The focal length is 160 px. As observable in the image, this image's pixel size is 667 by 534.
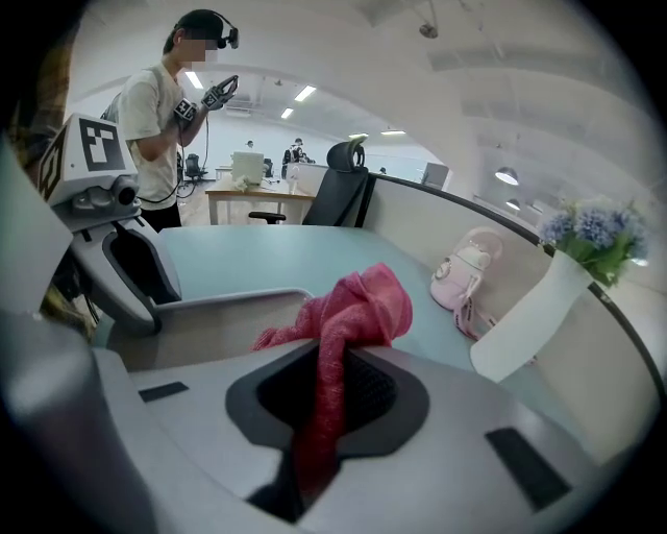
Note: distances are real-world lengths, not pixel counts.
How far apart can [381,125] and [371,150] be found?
3.106 ft

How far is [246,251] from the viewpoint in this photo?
341 mm

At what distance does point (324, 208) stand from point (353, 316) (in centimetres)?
75.1

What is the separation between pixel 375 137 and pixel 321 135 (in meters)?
1.775

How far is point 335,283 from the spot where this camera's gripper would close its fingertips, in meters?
0.215

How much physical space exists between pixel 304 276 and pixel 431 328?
27.5cm

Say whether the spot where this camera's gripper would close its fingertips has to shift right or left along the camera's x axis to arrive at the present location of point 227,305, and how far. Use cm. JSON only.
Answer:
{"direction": "left", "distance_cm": 8.8}

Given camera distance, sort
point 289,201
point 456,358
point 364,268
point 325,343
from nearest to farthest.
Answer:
1. point 325,343
2. point 456,358
3. point 364,268
4. point 289,201

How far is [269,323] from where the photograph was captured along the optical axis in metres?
0.123

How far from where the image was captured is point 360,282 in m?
0.115

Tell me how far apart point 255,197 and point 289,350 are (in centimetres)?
114.1

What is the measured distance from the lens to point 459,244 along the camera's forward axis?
299 millimetres

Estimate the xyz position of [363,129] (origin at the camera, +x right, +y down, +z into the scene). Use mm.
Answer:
(918, -4219, 4067)

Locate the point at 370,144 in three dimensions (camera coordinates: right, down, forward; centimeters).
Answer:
(121.8, -397.5, 448.2)

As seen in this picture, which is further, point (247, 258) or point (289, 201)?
point (289, 201)

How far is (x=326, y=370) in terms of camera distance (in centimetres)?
8.7

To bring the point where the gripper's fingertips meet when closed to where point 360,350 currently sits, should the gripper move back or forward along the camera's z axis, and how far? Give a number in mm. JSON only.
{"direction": "back", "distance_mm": 22}

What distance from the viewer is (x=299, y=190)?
51.14 inches

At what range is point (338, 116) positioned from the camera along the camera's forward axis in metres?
3.638

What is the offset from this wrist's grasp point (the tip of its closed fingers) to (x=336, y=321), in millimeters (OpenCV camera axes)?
(8, -14, -8)

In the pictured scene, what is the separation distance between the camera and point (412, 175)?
13.613ft

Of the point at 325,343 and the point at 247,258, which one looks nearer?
the point at 325,343

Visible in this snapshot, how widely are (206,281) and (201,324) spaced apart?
18.3 centimetres

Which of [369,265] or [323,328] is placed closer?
[323,328]

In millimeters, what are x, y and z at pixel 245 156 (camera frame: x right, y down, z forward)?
(-699, -828, 996)

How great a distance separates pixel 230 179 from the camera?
1.220 metres

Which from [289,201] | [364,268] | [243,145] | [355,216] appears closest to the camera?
[364,268]
